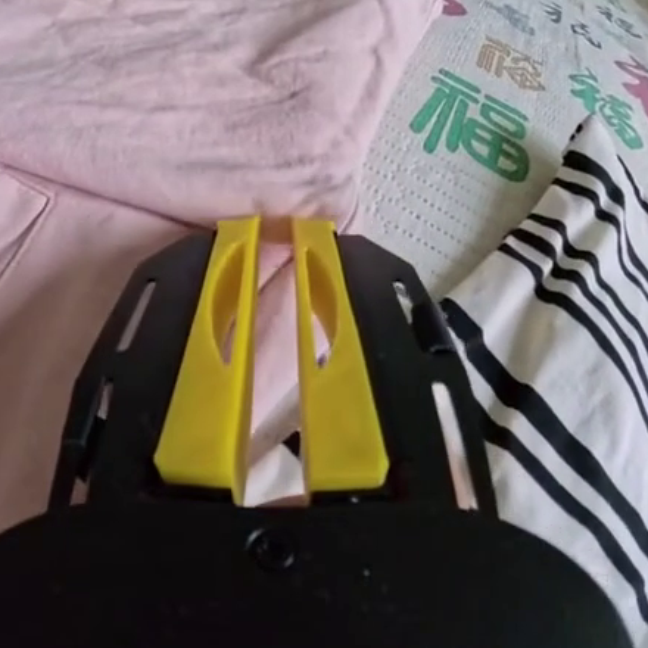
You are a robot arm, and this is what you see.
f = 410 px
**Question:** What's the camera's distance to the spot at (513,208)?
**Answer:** 281 millimeters.

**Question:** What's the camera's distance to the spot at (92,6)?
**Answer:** 200 millimeters.

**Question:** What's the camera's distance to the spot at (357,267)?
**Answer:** 101 millimeters.

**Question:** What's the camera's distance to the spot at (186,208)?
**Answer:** 175 millimeters.

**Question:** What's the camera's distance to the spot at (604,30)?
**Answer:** 538 millimeters.

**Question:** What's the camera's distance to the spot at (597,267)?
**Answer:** 245 millimeters.

